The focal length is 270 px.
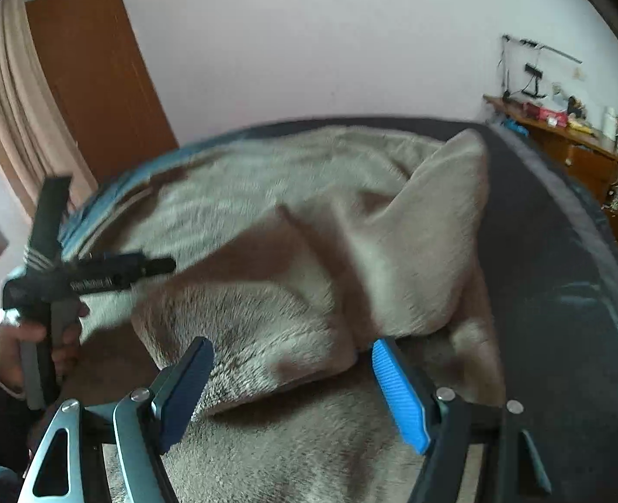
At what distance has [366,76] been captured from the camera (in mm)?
1226

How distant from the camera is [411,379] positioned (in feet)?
0.245

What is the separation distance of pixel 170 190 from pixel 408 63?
1440 mm

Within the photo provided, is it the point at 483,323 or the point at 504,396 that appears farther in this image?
the point at 483,323

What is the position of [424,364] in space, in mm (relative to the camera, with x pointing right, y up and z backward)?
(61, -58, -121)

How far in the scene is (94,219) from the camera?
41.6 cm

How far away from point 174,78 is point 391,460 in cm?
199.4

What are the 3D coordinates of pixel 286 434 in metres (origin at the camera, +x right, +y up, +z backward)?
(-0.010, -0.087, -0.106)

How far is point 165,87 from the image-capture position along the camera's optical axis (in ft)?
4.509

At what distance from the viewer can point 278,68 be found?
126.6 cm

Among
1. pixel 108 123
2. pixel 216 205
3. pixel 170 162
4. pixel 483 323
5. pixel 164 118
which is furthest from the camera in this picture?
pixel 164 118

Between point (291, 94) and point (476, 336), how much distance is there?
5.239 ft

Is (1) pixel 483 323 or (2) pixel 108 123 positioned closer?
(1) pixel 483 323

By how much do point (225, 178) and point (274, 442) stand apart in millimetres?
282

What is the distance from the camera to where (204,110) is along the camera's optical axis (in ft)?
4.914

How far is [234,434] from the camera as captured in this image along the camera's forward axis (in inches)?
4.28

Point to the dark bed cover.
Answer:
[558, 287]

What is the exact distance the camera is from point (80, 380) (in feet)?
0.453
